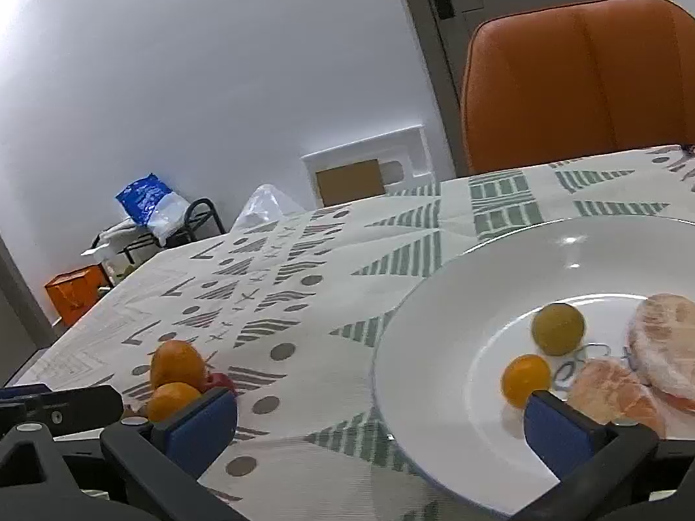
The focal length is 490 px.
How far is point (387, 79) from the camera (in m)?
1.63
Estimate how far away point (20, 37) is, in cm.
171.3
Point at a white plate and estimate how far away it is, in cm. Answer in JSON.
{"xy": [449, 342], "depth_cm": 25.6}
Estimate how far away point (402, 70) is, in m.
1.60
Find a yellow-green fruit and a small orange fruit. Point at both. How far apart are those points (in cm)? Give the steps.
Yellow-green fruit: at (558, 328), depth: about 23.2 cm
Small orange fruit: at (528, 371), depth: about 21.1 cm
Gap across the image: about 2.8 cm
Depth gap = 23.2 - 21.1 = 2.1 cm
Straight-line distance = sqrt(gap across the image^2 + depth gap^2) = sqrt(2.8^2 + 2.1^2) = 3.5 cm
